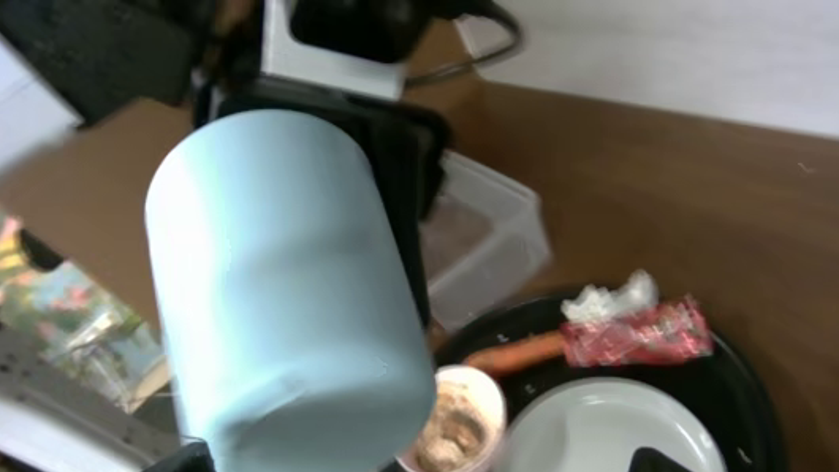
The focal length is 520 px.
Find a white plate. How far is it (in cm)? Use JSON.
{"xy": [599, 418], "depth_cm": 47.7}
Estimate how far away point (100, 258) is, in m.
0.813
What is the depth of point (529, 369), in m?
0.550
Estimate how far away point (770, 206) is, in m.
0.547
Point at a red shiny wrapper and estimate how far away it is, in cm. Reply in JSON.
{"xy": [659, 334], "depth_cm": 48.5}
